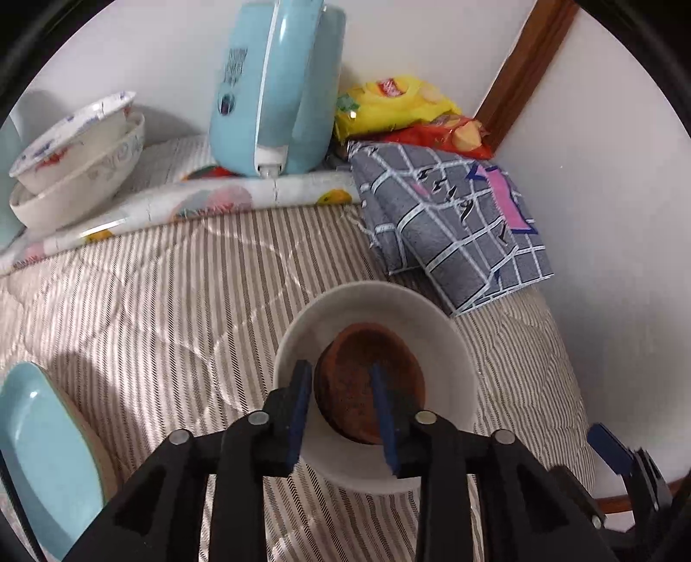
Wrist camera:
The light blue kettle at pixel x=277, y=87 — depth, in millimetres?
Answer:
135 millimetres
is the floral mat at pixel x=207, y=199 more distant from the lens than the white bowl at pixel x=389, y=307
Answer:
yes
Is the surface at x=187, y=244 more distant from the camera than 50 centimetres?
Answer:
no
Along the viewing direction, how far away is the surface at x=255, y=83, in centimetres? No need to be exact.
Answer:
16 centimetres
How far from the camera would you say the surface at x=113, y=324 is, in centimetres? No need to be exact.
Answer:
16 centimetres
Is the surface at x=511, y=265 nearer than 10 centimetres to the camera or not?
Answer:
no
